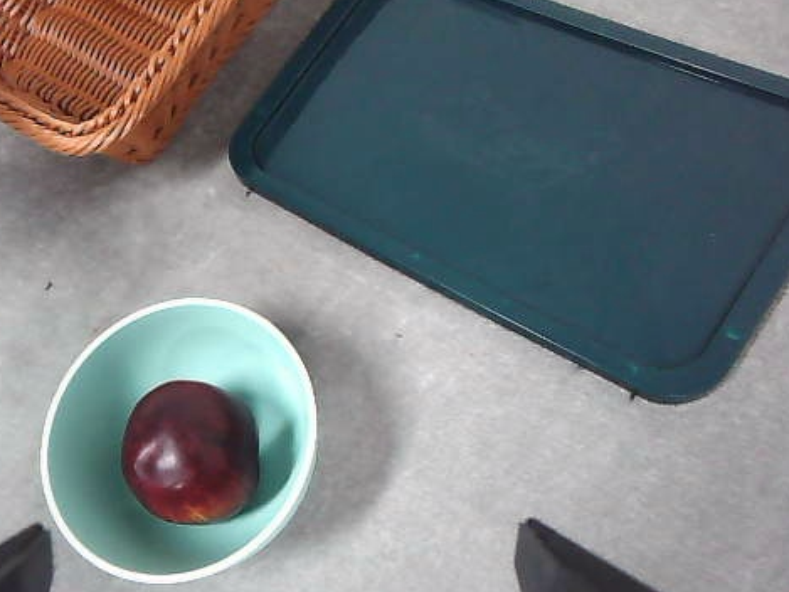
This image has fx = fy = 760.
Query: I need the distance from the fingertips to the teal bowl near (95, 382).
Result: Something like 23.4 centimeters.
